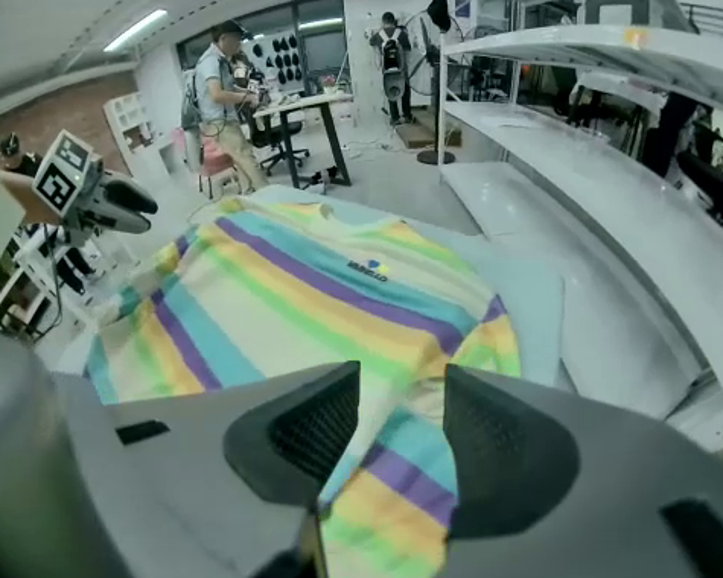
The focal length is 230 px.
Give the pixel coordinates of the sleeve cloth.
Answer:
[401, 496]

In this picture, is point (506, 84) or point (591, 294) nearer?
point (591, 294)

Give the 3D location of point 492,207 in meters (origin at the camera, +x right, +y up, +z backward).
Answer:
(0.745, 0.457, -1.121)

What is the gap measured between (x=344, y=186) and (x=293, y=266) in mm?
1850

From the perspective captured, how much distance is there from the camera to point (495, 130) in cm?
71.3

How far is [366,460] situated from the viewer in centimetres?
16.2

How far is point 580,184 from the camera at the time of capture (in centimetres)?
40.6

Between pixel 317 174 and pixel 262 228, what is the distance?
6.356 ft

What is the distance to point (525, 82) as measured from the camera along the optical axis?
9.506 ft

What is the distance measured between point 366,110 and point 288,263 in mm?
4524

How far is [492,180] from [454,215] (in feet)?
1.284

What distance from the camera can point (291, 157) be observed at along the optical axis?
5.520 ft

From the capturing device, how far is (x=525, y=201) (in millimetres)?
1097

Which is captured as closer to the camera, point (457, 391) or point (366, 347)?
point (457, 391)

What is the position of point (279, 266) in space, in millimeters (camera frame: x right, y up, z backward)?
(-113, 28, -313)

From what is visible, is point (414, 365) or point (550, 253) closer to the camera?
point (414, 365)

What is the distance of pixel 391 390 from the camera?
183 mm

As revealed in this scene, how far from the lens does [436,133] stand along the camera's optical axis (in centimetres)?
191.6
